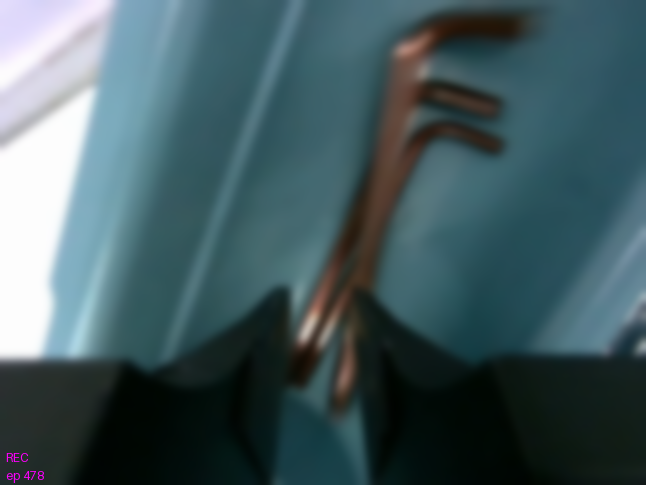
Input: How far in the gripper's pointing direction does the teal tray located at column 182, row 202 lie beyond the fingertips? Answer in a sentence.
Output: It's 1.2 centimetres.
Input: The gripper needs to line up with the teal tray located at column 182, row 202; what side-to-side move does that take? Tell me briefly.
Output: 4.5 centimetres left, more or less.
